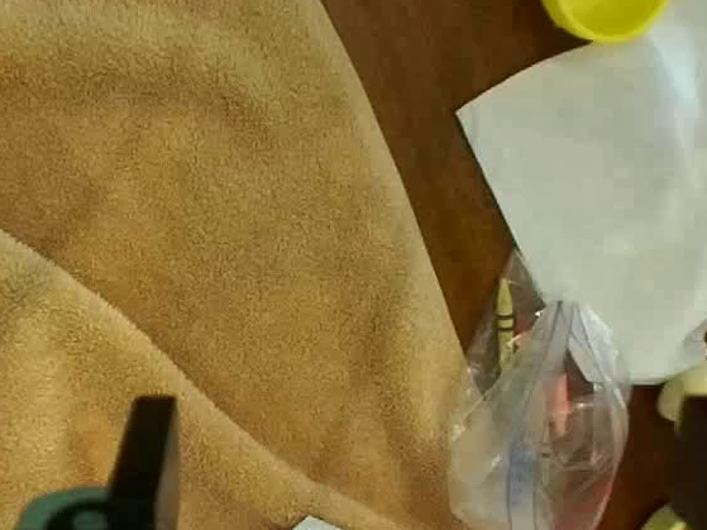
Question: Estimate the distance from the camera to pixel 48,289.
[A] 39.3 centimetres
[B] 82.4 centimetres
Answer: [A] 39.3 centimetres

Question: Give me the range from the camera to pixel 476,201.
[A] 97.8 centimetres
[B] 47.3 centimetres
[C] 22.9 centimetres
Answer: [B] 47.3 centimetres

Question: Pixel 177,156 from pixel 521,119, distance?
[A] 16.9 centimetres
[B] 33.7 centimetres
[C] 8.5 centimetres
Answer: [A] 16.9 centimetres

Question: What is the distance between the camera and pixel 521,119?
[A] 21.3 centimetres
[B] 222.2 centimetres
[C] 101.6 centimetres
[D] 46.5 centimetres
Answer: [D] 46.5 centimetres

Question: For this image, determine the depth of pixel 177,156.
[A] 121.1 centimetres
[B] 84.7 centimetres
[C] 41.4 centimetres
[D] 59.2 centimetres
Answer: [C] 41.4 centimetres

